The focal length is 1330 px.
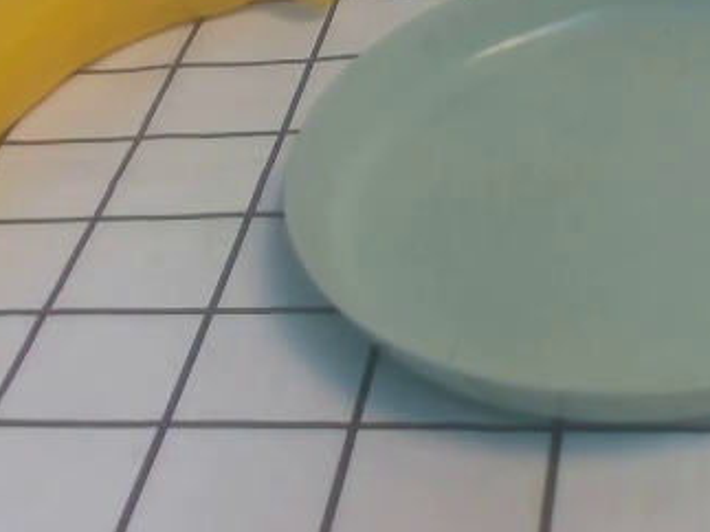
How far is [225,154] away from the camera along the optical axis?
1.396 feet

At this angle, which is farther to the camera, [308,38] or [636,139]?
[308,38]

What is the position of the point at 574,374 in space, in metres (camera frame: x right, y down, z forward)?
(0.052, 0.026, 0.312)

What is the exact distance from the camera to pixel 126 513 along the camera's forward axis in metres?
0.316

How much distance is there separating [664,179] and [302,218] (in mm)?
100

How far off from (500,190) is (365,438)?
9.2 cm

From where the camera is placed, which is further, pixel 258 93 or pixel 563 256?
pixel 258 93

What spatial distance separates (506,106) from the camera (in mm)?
402

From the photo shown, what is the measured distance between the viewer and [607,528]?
280 millimetres

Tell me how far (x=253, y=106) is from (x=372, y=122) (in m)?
0.057

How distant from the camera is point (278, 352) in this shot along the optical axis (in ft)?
1.137

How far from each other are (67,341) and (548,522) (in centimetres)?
15.1

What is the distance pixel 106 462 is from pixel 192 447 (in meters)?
0.021

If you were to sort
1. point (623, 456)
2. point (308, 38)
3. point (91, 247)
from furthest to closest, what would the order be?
point (308, 38), point (91, 247), point (623, 456)

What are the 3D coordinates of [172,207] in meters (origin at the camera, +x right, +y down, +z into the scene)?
(-0.055, -0.018, 0.409)

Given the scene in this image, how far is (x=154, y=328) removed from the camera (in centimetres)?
36.5

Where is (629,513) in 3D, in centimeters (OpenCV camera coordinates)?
(5.9, 5.3, 28.1)

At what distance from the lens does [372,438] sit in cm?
31.6

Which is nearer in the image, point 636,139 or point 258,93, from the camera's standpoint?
point 636,139

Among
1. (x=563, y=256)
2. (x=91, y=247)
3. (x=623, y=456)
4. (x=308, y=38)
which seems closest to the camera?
(x=623, y=456)

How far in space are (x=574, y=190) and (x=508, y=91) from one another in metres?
0.056

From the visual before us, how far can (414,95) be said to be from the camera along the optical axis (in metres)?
0.411

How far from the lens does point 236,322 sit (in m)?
0.360
